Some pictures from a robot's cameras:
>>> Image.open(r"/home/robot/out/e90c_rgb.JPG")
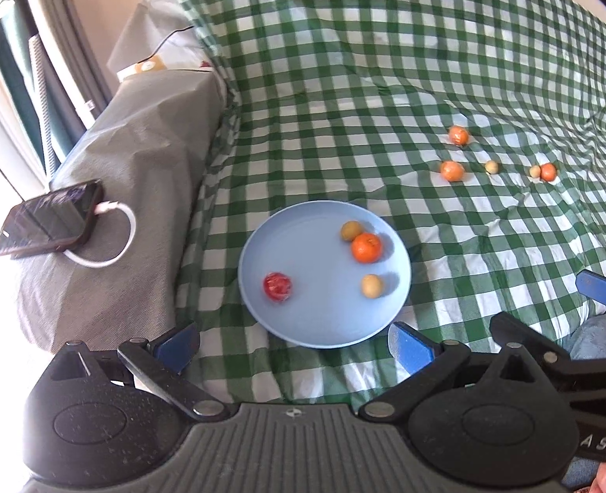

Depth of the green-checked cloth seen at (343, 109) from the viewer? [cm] 55 centimeters.
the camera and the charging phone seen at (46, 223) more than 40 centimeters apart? No.
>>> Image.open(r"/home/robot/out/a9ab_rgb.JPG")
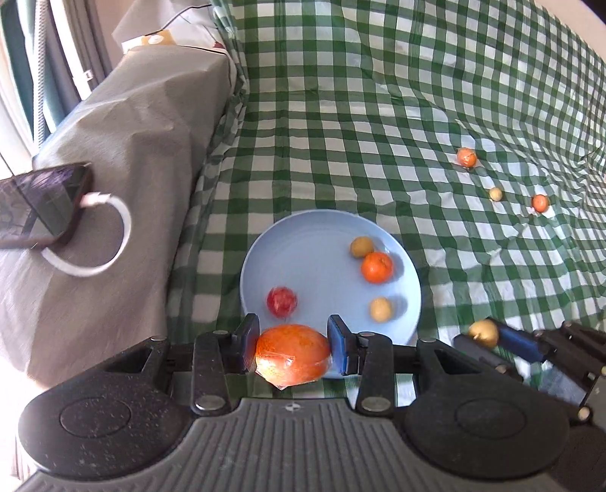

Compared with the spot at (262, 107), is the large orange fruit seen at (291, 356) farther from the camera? No.
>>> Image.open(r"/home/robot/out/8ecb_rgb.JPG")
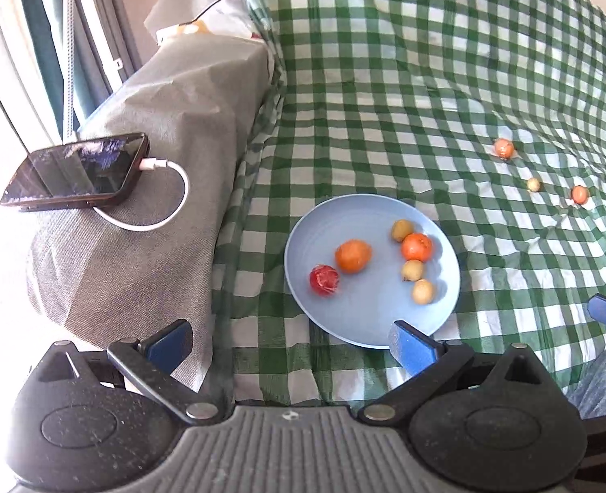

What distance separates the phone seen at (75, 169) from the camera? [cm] 20 centimeters.
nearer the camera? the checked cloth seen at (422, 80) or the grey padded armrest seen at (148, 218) The grey padded armrest.
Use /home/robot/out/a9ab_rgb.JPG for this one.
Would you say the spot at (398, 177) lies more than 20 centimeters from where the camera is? Yes.
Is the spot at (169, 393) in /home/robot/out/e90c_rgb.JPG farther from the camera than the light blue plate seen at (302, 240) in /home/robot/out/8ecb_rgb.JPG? No.
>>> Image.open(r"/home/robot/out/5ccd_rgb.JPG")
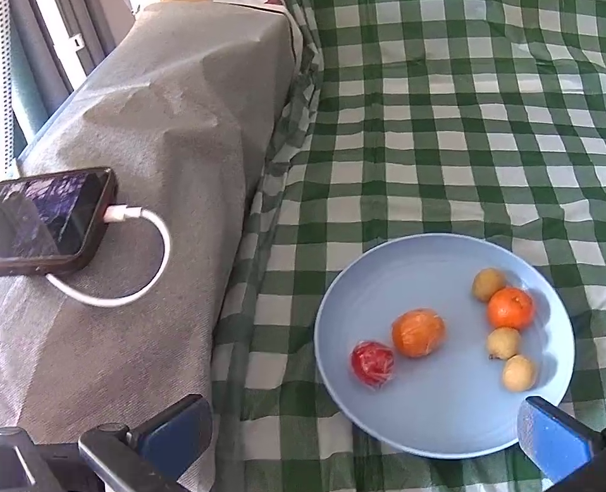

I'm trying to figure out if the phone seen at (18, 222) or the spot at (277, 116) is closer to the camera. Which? The phone seen at (18, 222).
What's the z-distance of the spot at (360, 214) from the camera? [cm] 46 centimeters.
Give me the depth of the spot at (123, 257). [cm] 26 centimeters.
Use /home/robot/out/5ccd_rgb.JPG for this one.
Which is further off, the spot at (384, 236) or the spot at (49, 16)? The spot at (49, 16).
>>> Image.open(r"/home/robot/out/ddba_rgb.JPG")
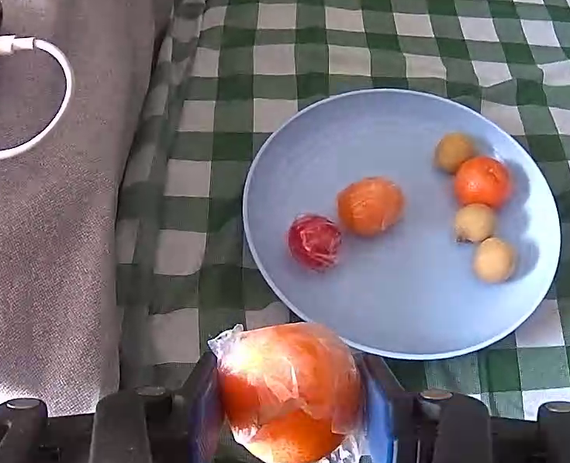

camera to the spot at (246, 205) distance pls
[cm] 34 centimeters.
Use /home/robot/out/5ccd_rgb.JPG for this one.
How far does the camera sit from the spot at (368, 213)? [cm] 46 centimeters.
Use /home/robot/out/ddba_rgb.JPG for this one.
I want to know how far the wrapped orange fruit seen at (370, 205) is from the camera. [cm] 34 centimeters.
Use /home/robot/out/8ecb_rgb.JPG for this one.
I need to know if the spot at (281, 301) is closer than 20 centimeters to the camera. No.
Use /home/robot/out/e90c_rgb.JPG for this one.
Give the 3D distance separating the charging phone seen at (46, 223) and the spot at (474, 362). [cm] 34 centimeters.
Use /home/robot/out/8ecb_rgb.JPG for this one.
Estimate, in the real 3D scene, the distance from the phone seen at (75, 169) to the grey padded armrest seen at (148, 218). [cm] 9 centimeters.
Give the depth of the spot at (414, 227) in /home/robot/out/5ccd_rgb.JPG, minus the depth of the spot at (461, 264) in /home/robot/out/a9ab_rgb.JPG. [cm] 9 centimeters.
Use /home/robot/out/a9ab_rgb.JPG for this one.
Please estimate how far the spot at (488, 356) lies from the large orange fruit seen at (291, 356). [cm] 12 centimeters.
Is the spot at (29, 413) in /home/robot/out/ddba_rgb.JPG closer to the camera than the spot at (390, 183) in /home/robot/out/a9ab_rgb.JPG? Yes.
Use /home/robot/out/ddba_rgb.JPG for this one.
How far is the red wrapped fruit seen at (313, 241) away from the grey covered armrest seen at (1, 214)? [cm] 17 centimeters.
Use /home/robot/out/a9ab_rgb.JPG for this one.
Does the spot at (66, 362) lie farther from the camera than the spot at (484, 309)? No.
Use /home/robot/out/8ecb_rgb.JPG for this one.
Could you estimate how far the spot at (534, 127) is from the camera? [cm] 51 centimeters.
